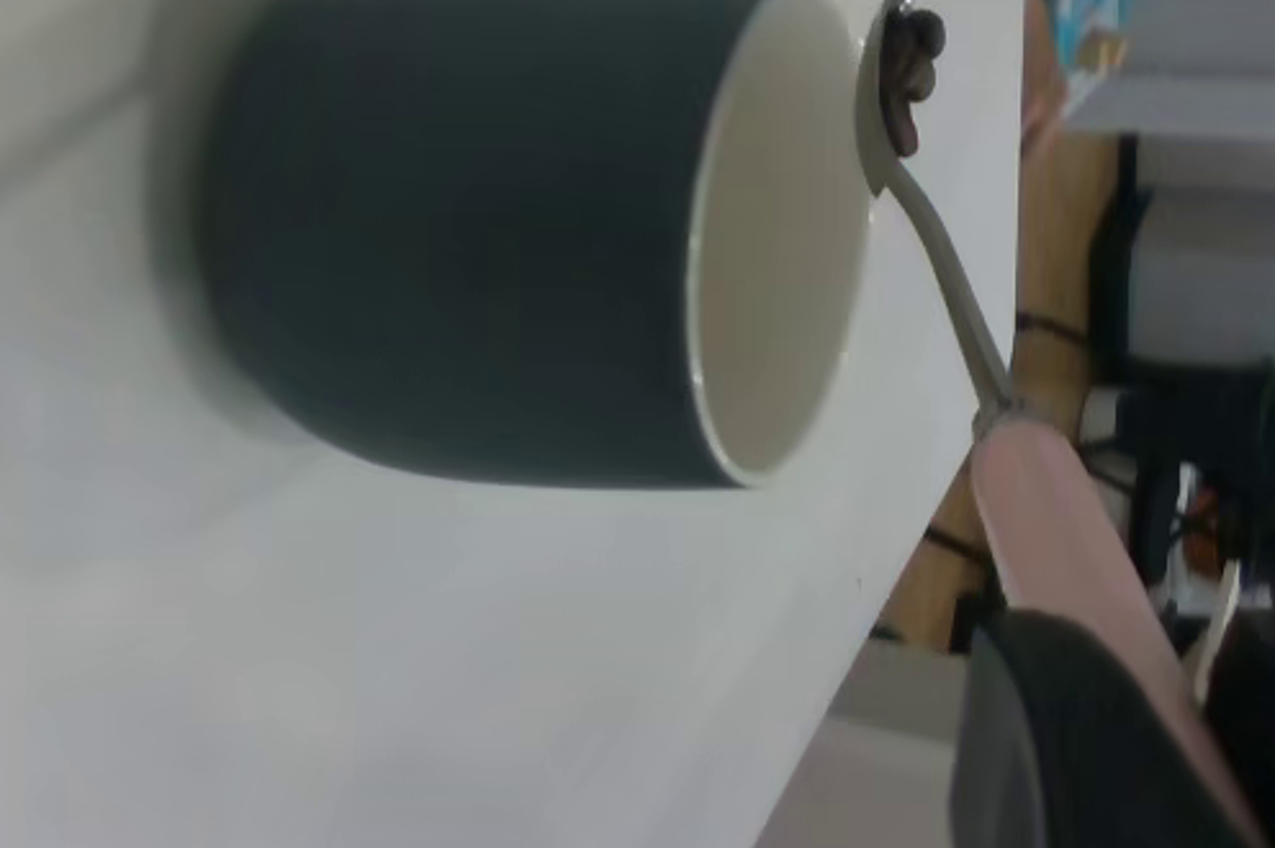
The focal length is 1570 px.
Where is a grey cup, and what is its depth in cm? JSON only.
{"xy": [471, 199], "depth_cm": 22.7}
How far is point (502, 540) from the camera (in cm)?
37.0
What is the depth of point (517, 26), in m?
0.234
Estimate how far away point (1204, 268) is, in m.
3.698
